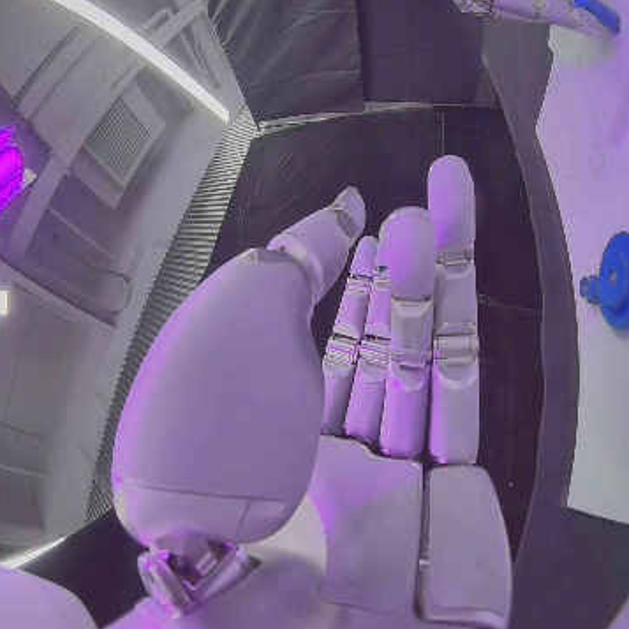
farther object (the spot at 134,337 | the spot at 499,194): The spot at 134,337.
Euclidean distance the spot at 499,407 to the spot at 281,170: 115 cm.
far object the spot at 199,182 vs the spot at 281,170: The spot at 199,182.
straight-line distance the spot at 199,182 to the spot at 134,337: 84 cm.
